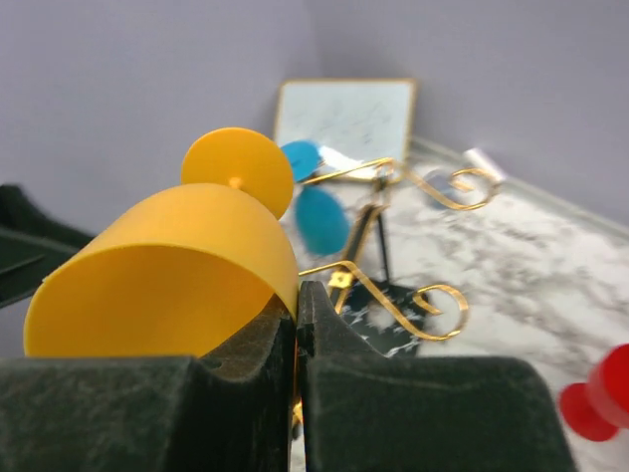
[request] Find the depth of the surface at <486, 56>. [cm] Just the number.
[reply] 63.1
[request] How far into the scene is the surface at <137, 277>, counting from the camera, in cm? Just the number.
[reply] 14.8
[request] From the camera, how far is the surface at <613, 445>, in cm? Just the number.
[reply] 49.4
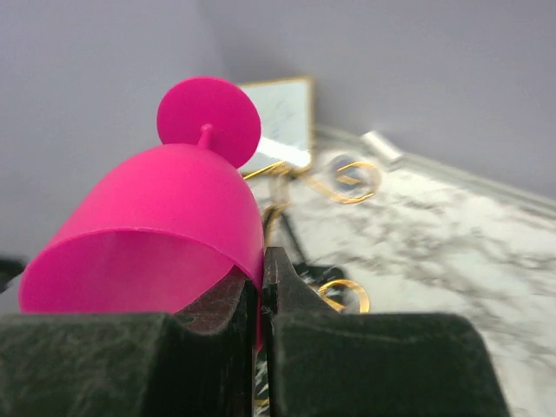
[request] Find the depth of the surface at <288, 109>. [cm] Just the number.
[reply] 77.8
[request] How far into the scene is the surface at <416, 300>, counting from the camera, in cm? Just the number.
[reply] 58.8
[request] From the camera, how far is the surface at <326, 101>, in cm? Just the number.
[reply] 78.9
